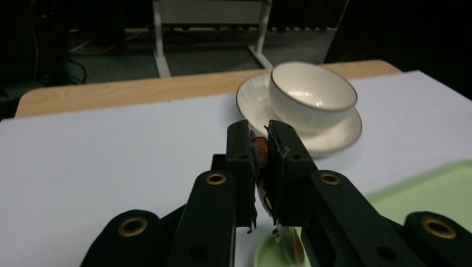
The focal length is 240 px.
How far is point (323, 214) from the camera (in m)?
0.062
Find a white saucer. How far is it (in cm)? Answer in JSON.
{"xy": [325, 142], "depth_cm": 32.2}
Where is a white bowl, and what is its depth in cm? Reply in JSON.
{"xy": [312, 96], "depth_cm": 35.6}
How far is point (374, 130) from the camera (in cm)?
37.9
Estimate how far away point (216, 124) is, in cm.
33.9
